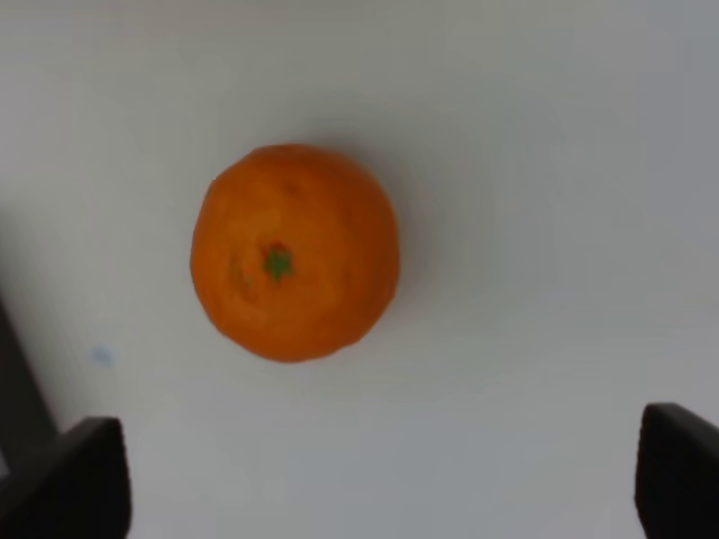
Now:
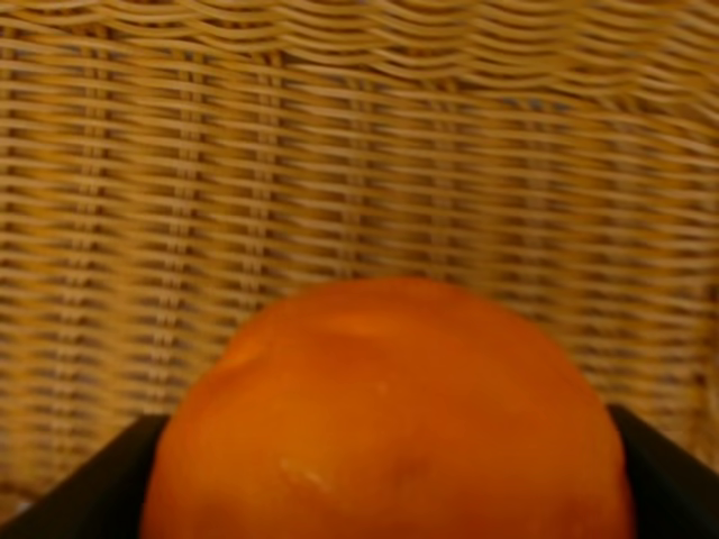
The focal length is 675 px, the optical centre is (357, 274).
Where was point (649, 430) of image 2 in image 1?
on the gripper
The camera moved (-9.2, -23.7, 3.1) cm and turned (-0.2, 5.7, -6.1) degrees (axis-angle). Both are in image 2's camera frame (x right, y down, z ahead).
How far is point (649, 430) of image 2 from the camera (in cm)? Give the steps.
In image 1: it moves with the camera, so can't triangulate
Estimated depth ~ 11.2 cm
